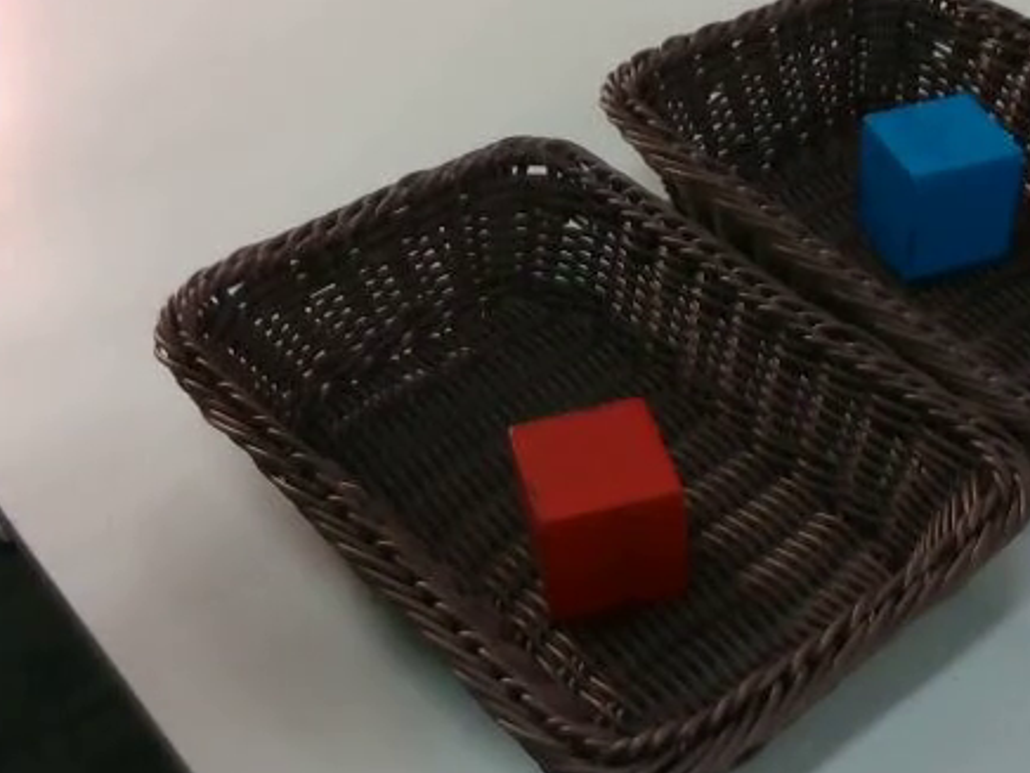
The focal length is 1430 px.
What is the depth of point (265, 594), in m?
0.515
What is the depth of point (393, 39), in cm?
77.8
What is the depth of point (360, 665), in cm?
49.2
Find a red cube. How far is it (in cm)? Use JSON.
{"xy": [601, 504], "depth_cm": 45.9}
